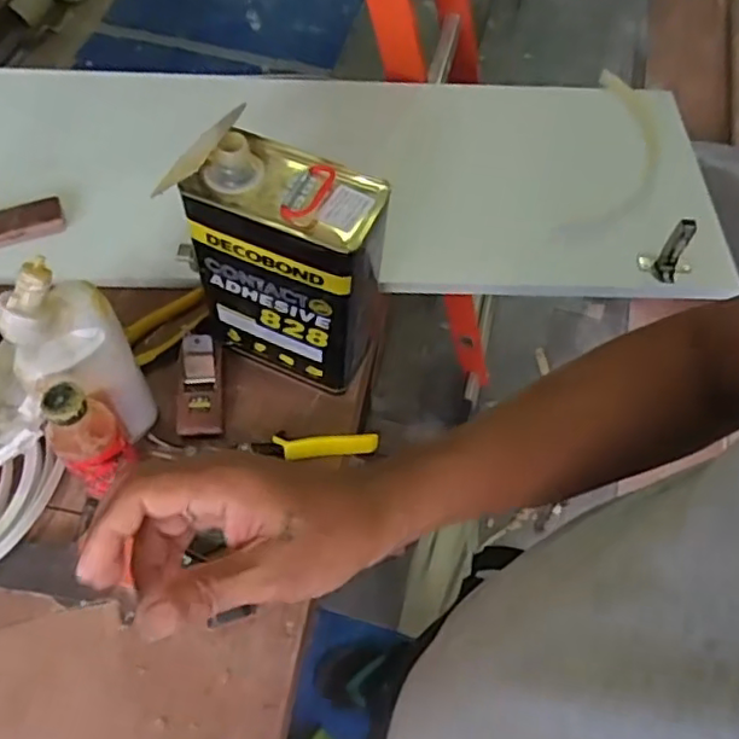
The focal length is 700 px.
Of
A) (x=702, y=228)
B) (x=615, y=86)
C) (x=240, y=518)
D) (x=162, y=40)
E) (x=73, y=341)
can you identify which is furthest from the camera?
(x=162, y=40)

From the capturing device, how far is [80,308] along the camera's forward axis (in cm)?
54.1

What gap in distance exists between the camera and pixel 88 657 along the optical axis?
1.032ft

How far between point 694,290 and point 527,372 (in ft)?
2.478

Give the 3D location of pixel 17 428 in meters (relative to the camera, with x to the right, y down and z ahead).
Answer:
(-0.318, 0.053, 0.622)

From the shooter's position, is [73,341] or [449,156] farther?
[449,156]

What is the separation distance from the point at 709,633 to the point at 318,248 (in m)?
0.394

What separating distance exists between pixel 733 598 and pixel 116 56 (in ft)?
8.164

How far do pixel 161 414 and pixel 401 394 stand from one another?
3.094ft

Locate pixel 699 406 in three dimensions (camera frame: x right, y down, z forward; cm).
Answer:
(18.7, 2.1, 40.1)

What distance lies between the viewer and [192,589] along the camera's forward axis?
0.305m

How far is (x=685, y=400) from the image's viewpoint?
397mm

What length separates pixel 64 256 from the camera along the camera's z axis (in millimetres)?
792

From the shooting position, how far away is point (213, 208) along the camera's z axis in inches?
22.33

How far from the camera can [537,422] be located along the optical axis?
0.393 meters

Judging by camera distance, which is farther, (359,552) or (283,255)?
(283,255)

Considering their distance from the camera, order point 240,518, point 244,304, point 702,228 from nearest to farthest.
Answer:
point 240,518 → point 244,304 → point 702,228

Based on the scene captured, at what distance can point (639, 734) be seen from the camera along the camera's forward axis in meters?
0.236

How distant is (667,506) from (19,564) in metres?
0.569

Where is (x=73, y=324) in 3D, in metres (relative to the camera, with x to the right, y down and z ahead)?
(-0.231, -0.035, 0.537)

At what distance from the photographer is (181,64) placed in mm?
2259

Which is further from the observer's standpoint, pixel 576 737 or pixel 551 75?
pixel 551 75

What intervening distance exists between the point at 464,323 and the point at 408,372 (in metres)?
0.224
